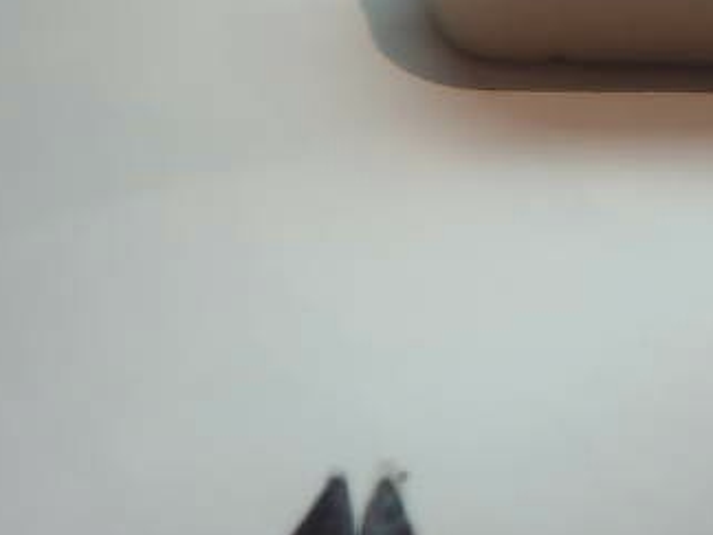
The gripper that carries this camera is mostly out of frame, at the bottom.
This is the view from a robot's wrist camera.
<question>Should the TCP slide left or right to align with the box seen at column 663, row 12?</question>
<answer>right</answer>
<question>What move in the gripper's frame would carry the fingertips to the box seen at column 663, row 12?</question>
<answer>right: 7.0 centimeters; down: 4.2 centimeters; forward: 22.5 centimeters</answer>
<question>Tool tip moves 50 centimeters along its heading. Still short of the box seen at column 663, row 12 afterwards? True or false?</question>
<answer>false</answer>
